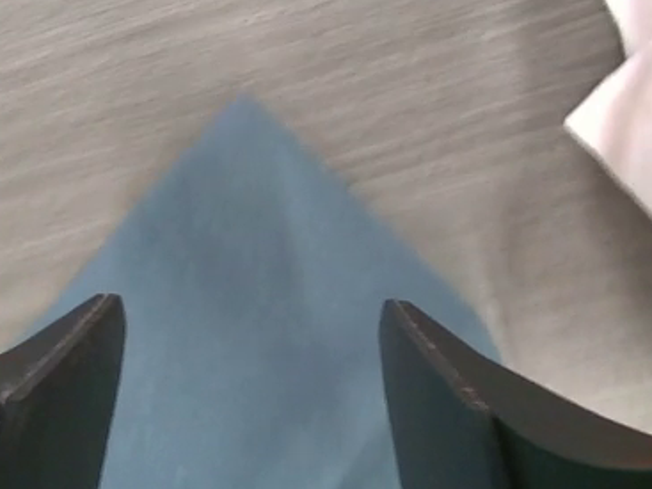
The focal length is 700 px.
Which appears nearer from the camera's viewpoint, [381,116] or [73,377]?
[73,377]

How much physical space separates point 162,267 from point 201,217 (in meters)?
0.023

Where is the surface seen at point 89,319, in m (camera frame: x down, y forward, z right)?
(0.014, 0.123, -0.043)

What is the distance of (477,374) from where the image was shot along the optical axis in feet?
0.336

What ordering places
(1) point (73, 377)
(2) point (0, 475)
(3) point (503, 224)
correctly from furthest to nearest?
(3) point (503, 224)
(1) point (73, 377)
(2) point (0, 475)

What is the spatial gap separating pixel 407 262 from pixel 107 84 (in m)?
0.124

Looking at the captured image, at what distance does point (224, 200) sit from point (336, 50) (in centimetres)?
6.5

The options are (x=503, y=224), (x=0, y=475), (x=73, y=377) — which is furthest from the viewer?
(x=503, y=224)

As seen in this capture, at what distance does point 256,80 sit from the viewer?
244mm

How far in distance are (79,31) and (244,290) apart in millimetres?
112

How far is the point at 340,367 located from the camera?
243 mm

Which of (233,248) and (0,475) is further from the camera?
(233,248)

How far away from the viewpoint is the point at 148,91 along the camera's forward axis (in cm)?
24.5

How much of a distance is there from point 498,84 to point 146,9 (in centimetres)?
12.7

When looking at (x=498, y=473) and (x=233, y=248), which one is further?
(x=233, y=248)

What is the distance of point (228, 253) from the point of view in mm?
244

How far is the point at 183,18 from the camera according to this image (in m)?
0.244

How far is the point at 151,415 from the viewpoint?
0.245 m

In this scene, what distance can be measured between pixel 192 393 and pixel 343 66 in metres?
0.127

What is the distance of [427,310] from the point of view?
0.243 metres

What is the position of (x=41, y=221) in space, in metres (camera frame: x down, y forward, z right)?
(-0.008, 0.245, -0.104)

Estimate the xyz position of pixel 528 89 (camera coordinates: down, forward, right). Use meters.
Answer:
(-0.052, 0.242, 0.068)

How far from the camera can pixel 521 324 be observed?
24.2 centimetres
